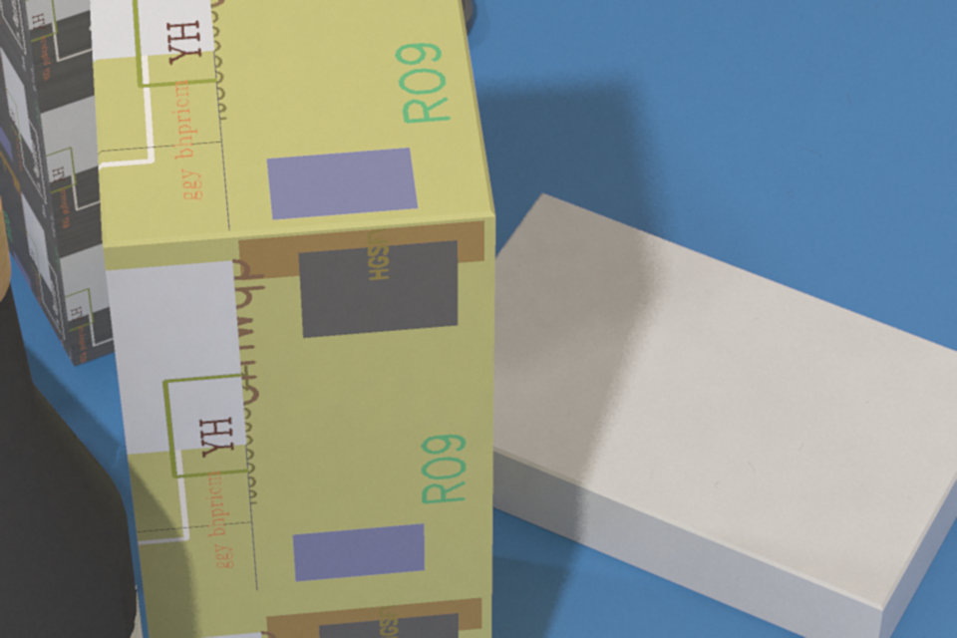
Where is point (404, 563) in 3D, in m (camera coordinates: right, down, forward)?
(-0.016, 0.052, 0.708)

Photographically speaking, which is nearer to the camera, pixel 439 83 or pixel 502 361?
pixel 439 83

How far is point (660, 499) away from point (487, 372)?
14.8 cm

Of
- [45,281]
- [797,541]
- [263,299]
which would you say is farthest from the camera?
[45,281]

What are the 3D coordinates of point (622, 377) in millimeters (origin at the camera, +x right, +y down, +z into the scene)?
(36, 14, 829)

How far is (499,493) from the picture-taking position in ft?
2.71

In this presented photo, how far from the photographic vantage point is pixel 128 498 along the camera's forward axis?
2.731 ft

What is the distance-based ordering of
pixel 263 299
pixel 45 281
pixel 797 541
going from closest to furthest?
1. pixel 263 299
2. pixel 797 541
3. pixel 45 281

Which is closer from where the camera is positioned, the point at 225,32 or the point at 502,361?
the point at 225,32

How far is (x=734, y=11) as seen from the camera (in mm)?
950

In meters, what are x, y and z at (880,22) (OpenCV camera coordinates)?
(0.113, -0.084, 0.947)

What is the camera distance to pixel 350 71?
65.6cm

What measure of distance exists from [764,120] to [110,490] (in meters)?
0.32

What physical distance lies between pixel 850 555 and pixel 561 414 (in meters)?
0.08

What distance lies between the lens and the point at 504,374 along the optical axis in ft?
2.72

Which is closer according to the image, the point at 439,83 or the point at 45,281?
the point at 439,83

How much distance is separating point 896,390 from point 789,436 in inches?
1.22

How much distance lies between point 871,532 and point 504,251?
125 millimetres

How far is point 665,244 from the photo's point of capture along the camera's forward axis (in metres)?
0.86

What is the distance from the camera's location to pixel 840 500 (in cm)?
80.3

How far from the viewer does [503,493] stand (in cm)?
82.4

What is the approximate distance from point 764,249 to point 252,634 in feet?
0.74

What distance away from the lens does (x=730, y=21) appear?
947mm
